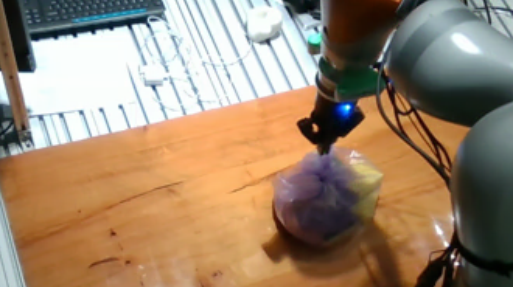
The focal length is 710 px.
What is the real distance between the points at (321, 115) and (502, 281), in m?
0.506
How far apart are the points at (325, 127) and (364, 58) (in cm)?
19.7
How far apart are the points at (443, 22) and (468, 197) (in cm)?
24.1
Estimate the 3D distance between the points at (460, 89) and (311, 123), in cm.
42.4
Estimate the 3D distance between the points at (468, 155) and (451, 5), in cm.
23.8
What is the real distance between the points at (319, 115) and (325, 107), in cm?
2.9
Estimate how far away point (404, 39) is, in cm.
89.8
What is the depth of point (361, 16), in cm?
101.2
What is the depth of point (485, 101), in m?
0.857
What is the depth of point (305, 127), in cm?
125.4
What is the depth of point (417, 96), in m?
0.897
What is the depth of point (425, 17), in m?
0.888
